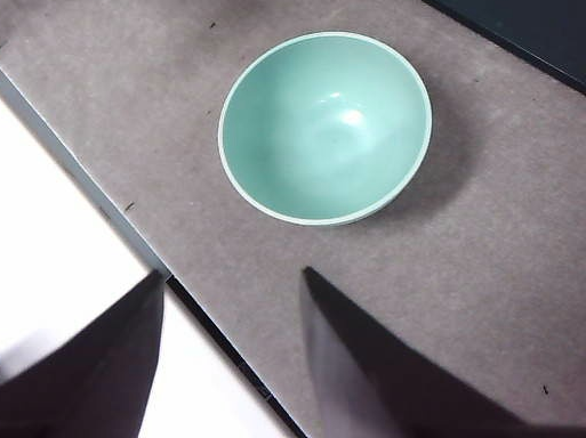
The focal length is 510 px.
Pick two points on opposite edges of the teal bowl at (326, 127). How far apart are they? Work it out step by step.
Actual size ≈ 12.3 cm
Edges: (219, 128), (431, 128)
Apparent size = 431 − 219 = 212 px
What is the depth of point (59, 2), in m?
0.476
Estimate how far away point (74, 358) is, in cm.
8.3
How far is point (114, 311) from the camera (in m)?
0.099
